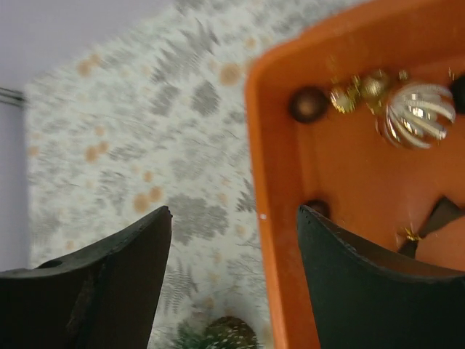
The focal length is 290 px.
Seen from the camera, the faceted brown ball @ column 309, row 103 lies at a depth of 366 millimetres.
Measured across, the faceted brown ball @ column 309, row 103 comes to 48 millimetres.
